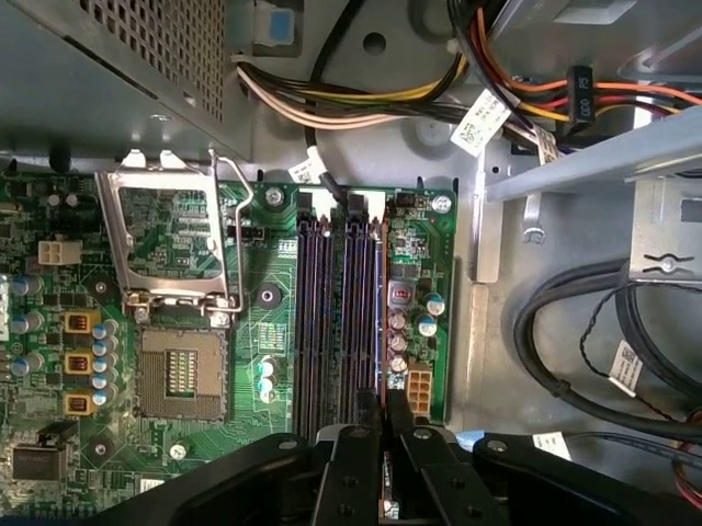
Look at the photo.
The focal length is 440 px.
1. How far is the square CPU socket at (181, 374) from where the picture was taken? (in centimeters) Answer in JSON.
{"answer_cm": 19.4}
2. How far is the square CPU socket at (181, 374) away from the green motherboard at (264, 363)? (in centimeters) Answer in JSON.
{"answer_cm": 3.8}
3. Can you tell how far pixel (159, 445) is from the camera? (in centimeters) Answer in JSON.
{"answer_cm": 19.7}
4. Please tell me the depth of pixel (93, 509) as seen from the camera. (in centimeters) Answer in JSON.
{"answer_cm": 20.0}
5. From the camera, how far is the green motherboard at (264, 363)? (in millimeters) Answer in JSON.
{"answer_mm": 194}
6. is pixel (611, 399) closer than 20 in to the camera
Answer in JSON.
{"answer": true}
